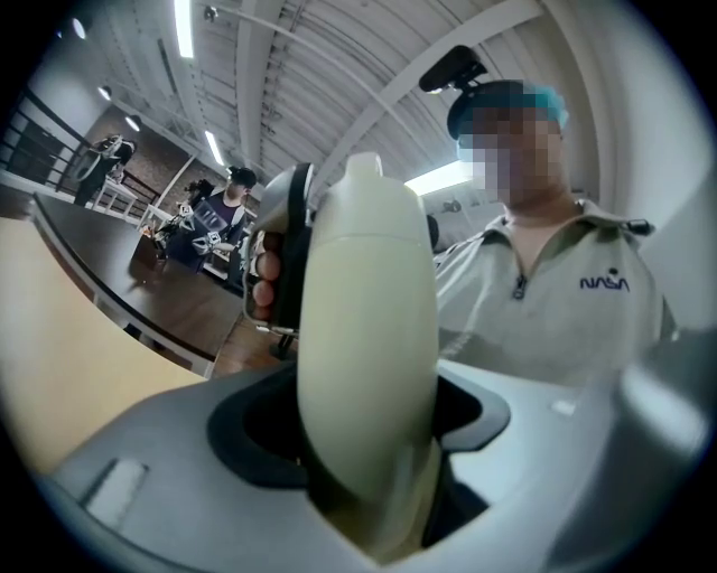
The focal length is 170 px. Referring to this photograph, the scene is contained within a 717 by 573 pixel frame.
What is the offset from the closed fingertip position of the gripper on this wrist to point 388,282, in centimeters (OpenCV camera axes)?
(0.3, -5.3, -4.7)

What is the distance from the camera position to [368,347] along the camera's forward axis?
0.197 ft

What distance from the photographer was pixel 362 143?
1702 millimetres

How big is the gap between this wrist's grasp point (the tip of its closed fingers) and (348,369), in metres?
0.056

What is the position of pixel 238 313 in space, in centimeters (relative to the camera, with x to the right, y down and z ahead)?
(-63.5, 16.8, 76.5)

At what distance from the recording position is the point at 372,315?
0.061 meters

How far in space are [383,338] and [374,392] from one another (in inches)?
0.85

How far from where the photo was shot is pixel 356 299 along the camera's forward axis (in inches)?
2.43

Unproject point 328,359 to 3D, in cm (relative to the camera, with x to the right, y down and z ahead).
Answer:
(-1.2, 3.0, 6.2)

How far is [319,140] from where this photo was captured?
1891 millimetres

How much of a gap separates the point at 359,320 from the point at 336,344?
0.042 ft

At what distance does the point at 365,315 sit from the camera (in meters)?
0.061

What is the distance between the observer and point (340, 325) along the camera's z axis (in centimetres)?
6.2

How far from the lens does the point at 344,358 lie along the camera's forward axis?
0.060 metres

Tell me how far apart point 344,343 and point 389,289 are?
1.04 inches

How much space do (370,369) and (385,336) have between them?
14mm

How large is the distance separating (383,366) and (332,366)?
2.0cm

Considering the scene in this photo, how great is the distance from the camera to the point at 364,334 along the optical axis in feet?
0.198

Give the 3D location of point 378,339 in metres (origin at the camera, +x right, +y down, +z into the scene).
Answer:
(0.007, 0.021, 0.060)
